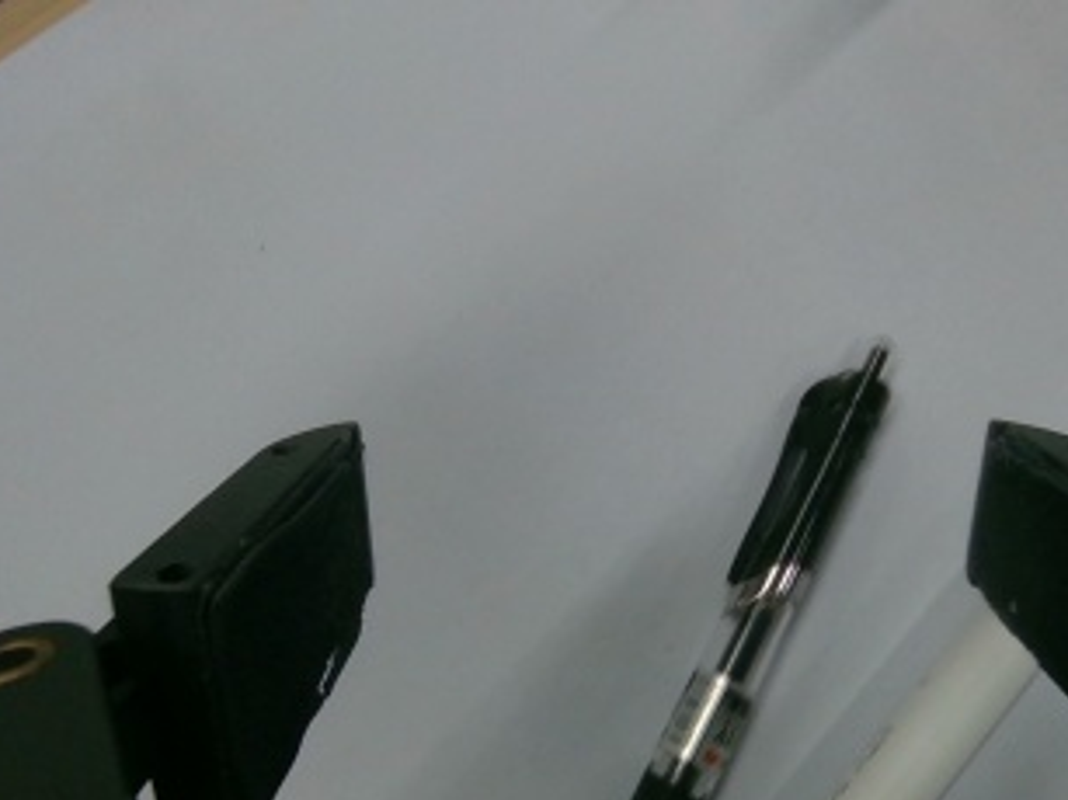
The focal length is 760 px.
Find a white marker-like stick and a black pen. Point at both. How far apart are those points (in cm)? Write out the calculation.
White marker-like stick: pixel (927, 739), depth ≈ 13.0 cm
Black pen: pixel (774, 575), depth ≈ 14.1 cm
Difference across the image ≈ 3.6 cm
Depth difference = 14.1 - 13.0 = 1.1 cm
Distance = √(difference across the image² + depth difference²) = √(3.6² + 1.1²) = 3.8 cm
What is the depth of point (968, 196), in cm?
17.8
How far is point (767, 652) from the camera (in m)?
0.14
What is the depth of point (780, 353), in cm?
17.0
